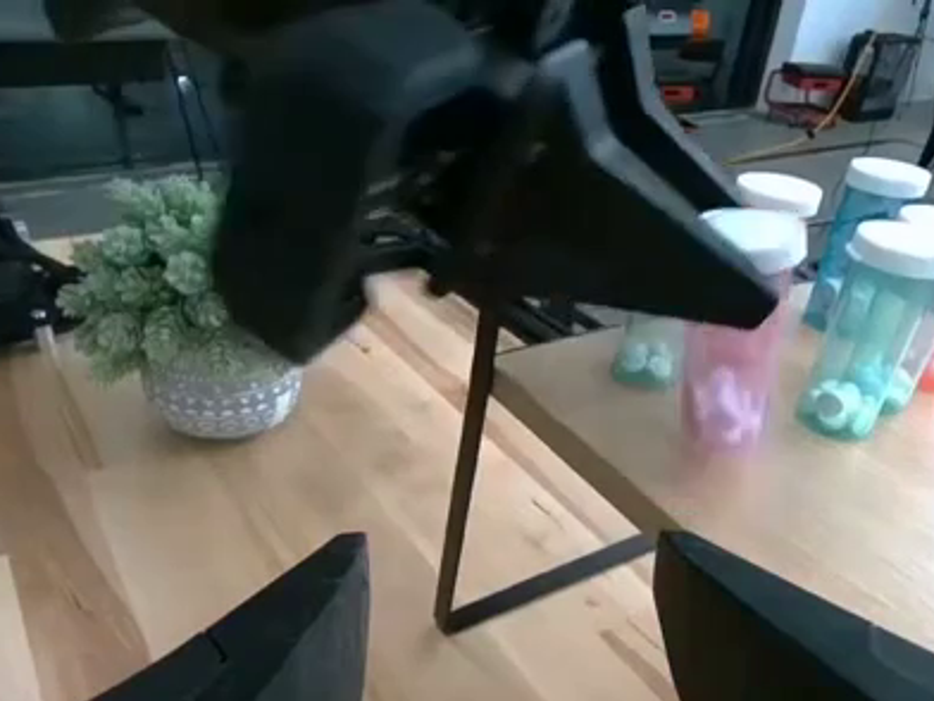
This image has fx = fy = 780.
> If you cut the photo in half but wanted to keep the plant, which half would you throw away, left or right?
right
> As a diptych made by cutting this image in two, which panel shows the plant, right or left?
left
